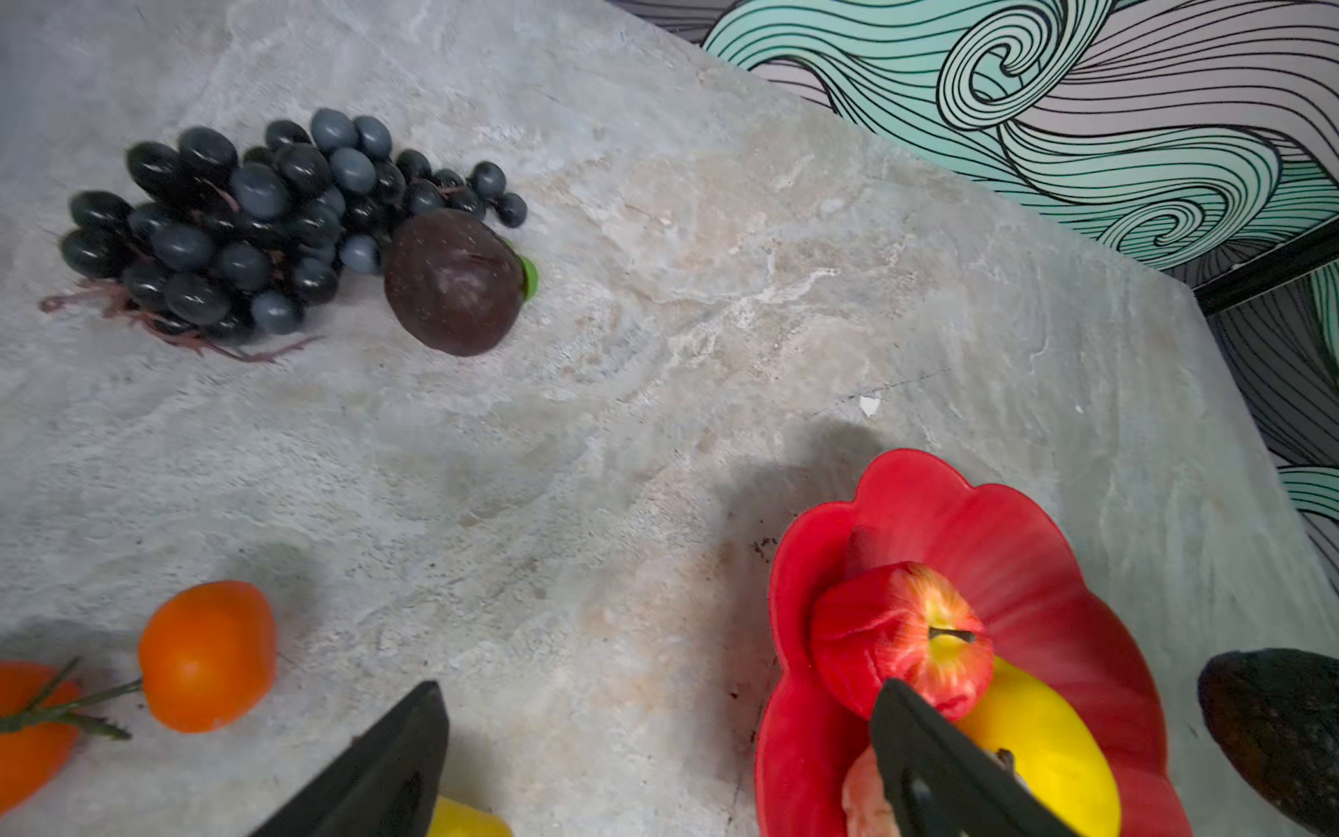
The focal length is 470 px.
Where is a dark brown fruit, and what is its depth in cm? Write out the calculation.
Position in the image: (453, 271)
Edge pixels: (409, 332), (493, 232)
Size in pixels = √((493 - 409)² + (332 - 232)²) = 131 px
Real size ≈ 5.7 cm
Distance = focal length × real size / size in pixels = 470 × 5.7 / 131 = 20.5 cm
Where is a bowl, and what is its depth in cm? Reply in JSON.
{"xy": [978, 533], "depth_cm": 28.2}
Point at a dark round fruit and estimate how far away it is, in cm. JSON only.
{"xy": [197, 298], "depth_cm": 17.9}
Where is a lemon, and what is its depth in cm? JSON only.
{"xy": [1025, 722], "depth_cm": 21.6}
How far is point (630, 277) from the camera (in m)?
0.305
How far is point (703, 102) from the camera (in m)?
0.400
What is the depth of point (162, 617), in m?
0.145
